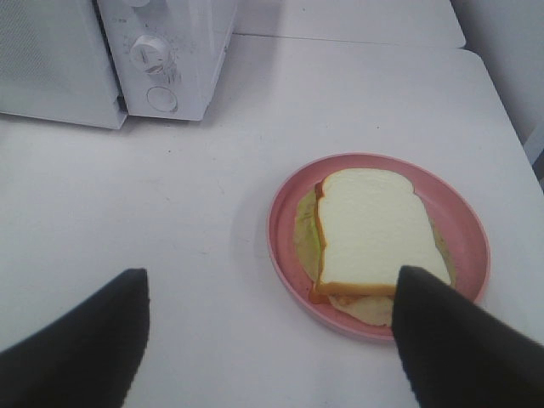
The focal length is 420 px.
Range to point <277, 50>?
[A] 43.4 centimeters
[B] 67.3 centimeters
[B] 67.3 centimeters
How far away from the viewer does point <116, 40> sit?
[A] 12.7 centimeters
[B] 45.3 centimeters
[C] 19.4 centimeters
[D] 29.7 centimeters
[B] 45.3 centimeters
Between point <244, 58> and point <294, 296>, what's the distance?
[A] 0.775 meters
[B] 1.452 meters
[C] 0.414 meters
[C] 0.414 meters
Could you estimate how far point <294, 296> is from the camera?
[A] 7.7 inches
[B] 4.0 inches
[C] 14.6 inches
[C] 14.6 inches
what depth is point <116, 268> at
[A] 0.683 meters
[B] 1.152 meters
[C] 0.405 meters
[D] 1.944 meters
[C] 0.405 meters
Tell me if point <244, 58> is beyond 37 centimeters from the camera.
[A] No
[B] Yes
[B] Yes
